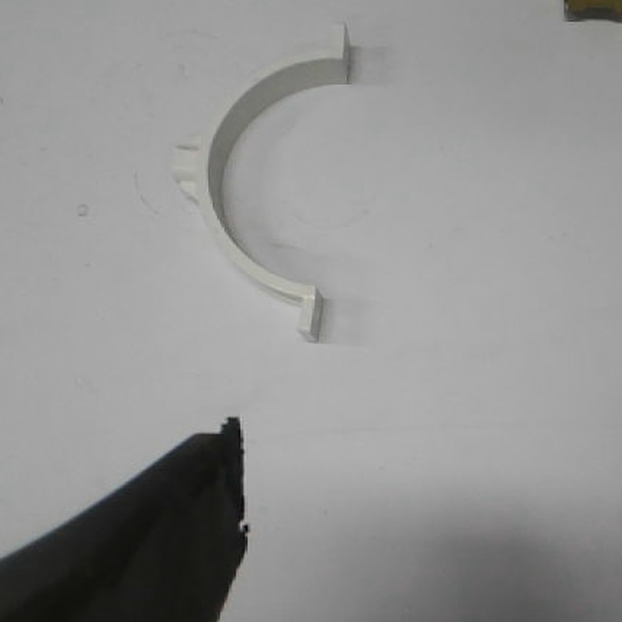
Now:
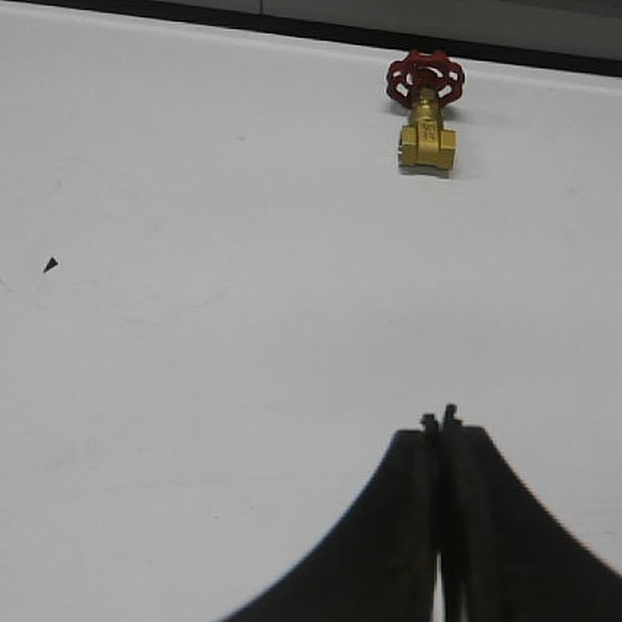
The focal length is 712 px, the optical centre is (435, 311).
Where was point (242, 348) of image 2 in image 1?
[394, 275]
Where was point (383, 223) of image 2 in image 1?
[548, 98]
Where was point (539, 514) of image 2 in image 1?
on the gripper
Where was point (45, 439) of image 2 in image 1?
[215, 380]
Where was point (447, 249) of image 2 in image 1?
out of view
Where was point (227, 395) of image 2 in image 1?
[383, 331]
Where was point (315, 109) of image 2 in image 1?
out of view
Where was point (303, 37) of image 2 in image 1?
out of view
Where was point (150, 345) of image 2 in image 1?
[301, 273]
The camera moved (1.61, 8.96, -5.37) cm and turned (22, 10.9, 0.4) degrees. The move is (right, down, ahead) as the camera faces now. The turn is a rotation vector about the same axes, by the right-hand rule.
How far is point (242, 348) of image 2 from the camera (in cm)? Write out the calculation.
In image 1: (394, 275)
Lens distortion: small
With the camera's turn undone = (394, 275) rotated by (-22, -10.9, -0.4) degrees = (247, 563)
Parallax in y = 563 - 348 = 215 px
Pixels from centre = 563 - 311 = 252 px
Depth = (focal length × move down - pixels from centre × move ahead) / parallax = (712 × 8.96 - 252 × (-5.37)) / 215 = (6379.52 - (-1353.24)) / 215 = 7732.76 / 215 = 36.0 cm
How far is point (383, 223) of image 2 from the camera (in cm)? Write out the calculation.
In image 1: (548, 98)
Lens distortion: small
With the camera's turn undone = (548, 98) rotated by (-22, -10.9, -0.4) degrees = (408, 379)
Parallax in y = 379 - 223 = 156 px
Pixels from centre = 379 - 311 = 68 px
Depth = (focal length × move down - pixels from centre × move ahead) / parallax = (712 × 8.96 - 68 × (-5.37)) / 156 = (6379.52 - (-365.16)) / 156 = 6744.68 / 156 = 43.2 cm
